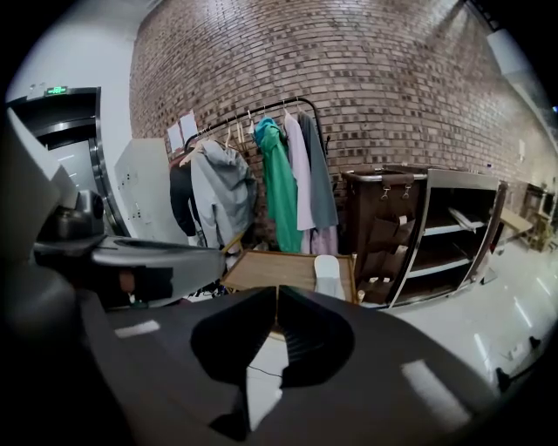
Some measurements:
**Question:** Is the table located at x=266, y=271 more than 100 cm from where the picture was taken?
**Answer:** no

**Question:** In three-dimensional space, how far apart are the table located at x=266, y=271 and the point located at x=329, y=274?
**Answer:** 32.2 cm

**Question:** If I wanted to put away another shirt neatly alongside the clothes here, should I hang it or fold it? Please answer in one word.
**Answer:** Hang

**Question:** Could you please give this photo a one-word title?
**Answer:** Wardrobe

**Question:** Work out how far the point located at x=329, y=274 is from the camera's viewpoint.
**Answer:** 53.7 cm

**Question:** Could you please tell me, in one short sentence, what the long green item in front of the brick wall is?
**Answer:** It is a green garment hanging from the rail.

